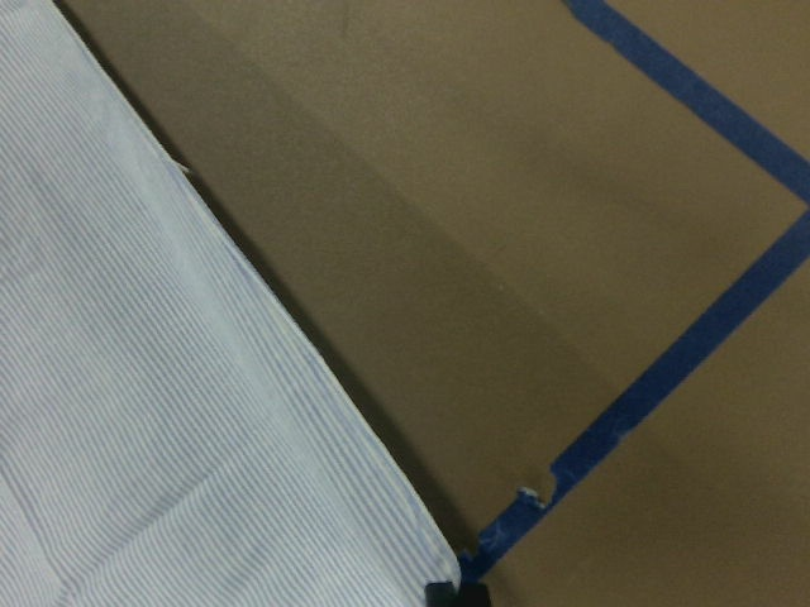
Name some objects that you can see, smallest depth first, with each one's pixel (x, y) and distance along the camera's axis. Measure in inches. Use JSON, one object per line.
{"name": "blue tape", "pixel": [791, 249], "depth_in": 7.1}
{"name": "blue tape", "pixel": [789, 167], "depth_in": 7.2}

